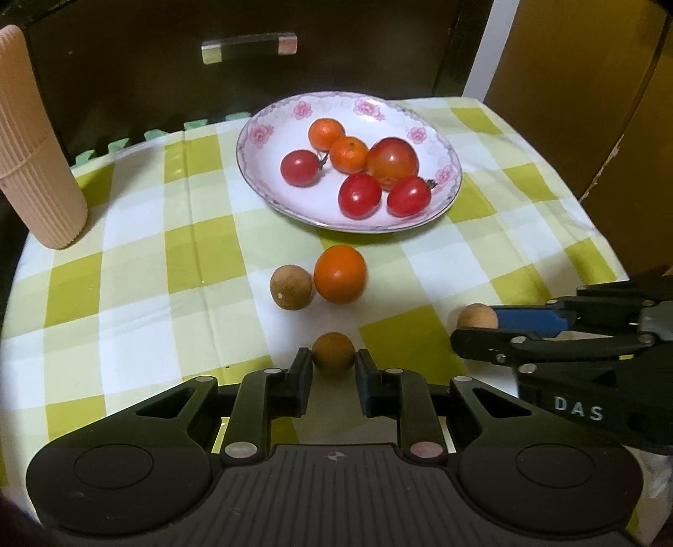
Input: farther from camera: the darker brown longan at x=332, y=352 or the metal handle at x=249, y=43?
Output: the metal handle
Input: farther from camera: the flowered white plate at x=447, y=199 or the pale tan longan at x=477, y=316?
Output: the flowered white plate
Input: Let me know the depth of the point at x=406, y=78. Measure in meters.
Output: 0.305 meters
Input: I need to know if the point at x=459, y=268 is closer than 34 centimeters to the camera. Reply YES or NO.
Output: YES
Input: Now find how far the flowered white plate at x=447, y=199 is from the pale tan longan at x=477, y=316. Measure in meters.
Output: 0.092 meters
